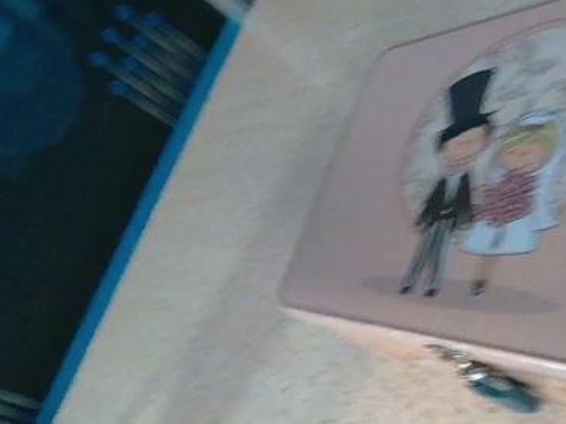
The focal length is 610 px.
Tell me how far into the scene the padlock located at (496, 387) sits, measured from the camera. Answer: 0.266 metres
Point (287, 304) and point (169, 133): which one is nearer to the camera? Answer: point (287, 304)
Is it point (91, 286) or point (334, 91) that's farther from the camera? Answer: point (91, 286)
Tell me the distance from the camera to point (229, 178). Answer: 0.666 metres
